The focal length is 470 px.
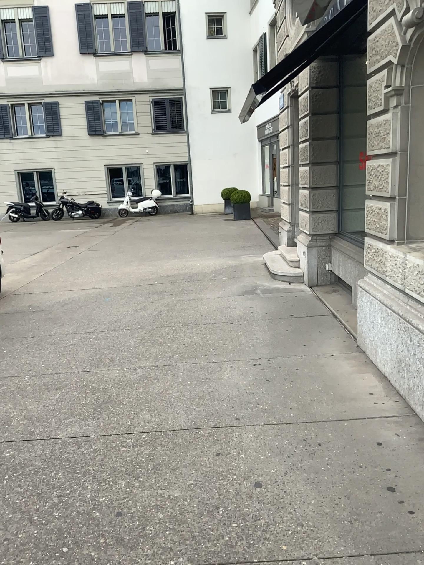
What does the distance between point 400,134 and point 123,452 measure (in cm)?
284

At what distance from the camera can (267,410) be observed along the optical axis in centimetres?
330

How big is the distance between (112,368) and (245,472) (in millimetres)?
1945

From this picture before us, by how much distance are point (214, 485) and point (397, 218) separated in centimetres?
226

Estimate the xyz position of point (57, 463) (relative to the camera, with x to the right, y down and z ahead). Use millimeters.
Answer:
(-927, 1130, 2846)

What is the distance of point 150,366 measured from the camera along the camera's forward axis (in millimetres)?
4234

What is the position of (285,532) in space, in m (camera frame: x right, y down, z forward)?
(0.34, 1.19, 2.19)

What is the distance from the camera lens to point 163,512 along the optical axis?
93.4 inches

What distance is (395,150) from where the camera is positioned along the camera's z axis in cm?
338

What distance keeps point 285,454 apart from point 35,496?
1414mm

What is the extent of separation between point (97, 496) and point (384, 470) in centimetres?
156

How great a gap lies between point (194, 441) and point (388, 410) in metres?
1.33

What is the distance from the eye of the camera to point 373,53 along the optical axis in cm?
378

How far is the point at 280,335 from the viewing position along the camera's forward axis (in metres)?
4.78

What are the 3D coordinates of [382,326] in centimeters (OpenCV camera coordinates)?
(134, 39, 369)

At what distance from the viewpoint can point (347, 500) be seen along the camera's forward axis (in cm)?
236

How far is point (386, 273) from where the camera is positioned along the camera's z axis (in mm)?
3588

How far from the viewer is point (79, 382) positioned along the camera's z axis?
399 centimetres
